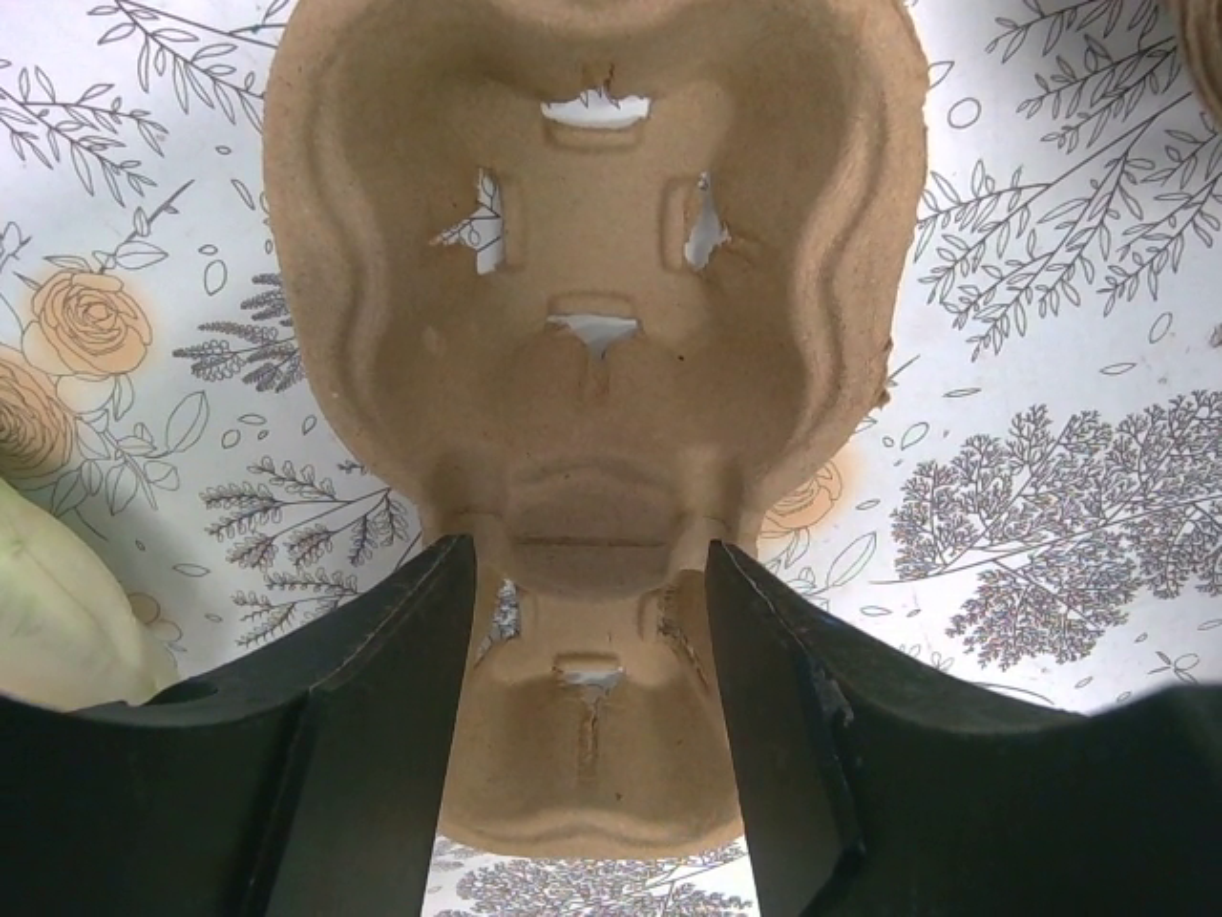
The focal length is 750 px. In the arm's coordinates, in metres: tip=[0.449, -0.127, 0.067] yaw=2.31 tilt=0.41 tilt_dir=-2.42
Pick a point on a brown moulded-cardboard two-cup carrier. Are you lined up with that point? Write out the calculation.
Brown moulded-cardboard two-cup carrier: pixel (592, 463)
Going straight down, the gripper lands at: (589, 555)
Offset right in the picture ≈ 0.000 m
Offset up in the picture ≈ 0.019 m
Picture right, in the arm's axes = (cos(yaw), sin(yaw)) = (cos(2.31), sin(2.31)) = (-0.674, 0.739)
Picture up, in the arm's axes = (-sin(yaw), cos(yaw)) = (-0.739, -0.674)
Move = offset right * picture right + offset up * picture up = 0.000 * (-0.674, 0.739) + 0.019 * (-0.739, -0.674) = (-0.014, -0.013) m
New position = tip + move = (0.449, -0.127) + (-0.014, -0.013) = (0.435, -0.140) m
Length of the move = sqrt((-0.014)^2 + (-0.013)^2) = 0.019 m
Lined up (within 0.02 m)? 0.019 < 0.02, so yes
